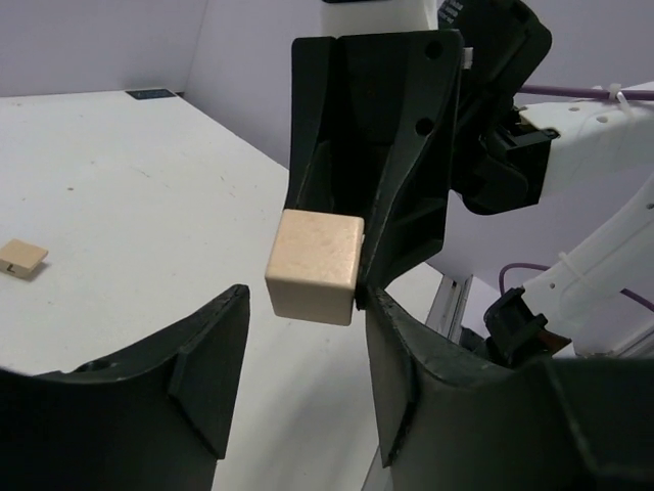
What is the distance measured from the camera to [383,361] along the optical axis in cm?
10.2

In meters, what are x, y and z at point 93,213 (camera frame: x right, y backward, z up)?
(-0.279, -0.492, 0.045)

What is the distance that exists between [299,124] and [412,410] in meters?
0.150

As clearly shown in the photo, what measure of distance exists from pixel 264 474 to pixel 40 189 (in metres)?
0.418

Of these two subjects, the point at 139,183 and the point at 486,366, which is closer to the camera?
the point at 486,366

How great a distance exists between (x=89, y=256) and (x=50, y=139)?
0.778ft

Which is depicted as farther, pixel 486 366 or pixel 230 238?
pixel 230 238

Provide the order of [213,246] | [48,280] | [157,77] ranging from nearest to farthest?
[48,280] < [213,246] < [157,77]

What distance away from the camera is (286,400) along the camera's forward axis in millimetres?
412

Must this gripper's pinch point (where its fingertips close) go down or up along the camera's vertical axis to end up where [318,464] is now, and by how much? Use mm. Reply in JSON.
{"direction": "down", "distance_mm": 186}

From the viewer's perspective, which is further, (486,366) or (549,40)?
(549,40)

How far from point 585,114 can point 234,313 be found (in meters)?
0.313

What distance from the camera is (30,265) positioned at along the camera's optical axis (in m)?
0.380

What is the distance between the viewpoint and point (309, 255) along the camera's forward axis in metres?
0.133

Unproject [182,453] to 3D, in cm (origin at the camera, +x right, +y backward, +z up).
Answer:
(-2.7, -8.0, -4.1)

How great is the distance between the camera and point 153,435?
0.066 metres

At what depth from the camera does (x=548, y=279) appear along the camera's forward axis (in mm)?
456

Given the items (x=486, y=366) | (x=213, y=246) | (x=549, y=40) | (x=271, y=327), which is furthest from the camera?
(x=213, y=246)

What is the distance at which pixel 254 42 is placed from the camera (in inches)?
31.74

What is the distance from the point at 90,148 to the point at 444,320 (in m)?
0.604

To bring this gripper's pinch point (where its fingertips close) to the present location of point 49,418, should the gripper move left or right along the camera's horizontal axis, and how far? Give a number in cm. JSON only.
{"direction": "left", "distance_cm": 2.6}

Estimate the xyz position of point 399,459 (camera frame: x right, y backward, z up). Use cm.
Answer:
(1.7, -8.5, -4.5)

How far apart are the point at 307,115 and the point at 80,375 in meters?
0.155

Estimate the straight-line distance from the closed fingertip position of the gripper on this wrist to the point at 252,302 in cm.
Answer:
35.9

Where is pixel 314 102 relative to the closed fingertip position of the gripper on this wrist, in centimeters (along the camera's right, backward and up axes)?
(0.3, -4.0, 8.6)

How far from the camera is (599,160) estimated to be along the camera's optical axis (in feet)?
1.010

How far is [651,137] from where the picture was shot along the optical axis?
0.306 m
